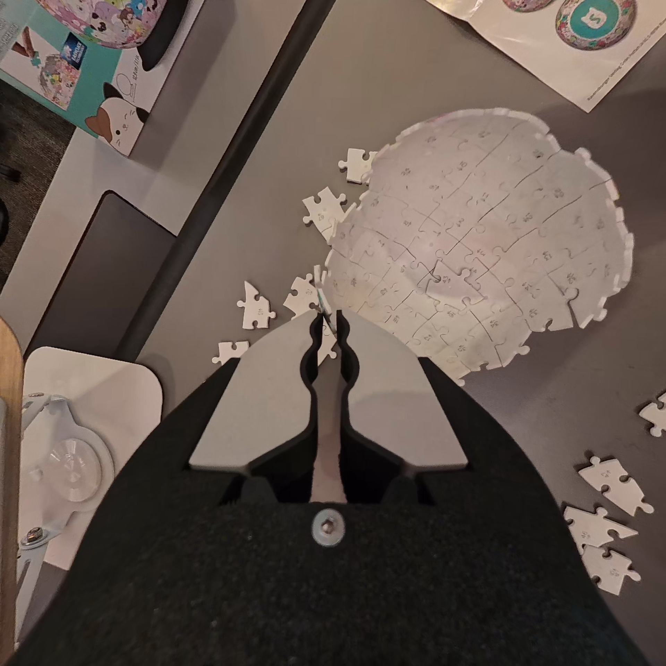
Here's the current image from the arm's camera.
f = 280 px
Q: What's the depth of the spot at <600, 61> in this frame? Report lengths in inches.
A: 7.2 in.
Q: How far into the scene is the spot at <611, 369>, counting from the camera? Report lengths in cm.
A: 18.9 cm.
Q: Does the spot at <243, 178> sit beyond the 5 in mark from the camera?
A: Yes.
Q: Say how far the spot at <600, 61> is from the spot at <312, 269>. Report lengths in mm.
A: Roughly 235 mm in a straight line.
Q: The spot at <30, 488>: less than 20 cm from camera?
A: No.
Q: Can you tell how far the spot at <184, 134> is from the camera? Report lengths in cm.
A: I'd estimate 25.1 cm.
